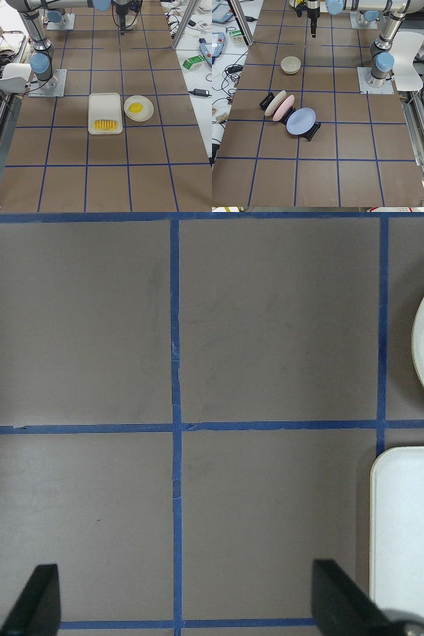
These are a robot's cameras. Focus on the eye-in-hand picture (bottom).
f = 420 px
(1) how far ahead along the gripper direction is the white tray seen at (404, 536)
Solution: Approx. 31.9cm.
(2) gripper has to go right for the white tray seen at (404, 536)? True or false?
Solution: true
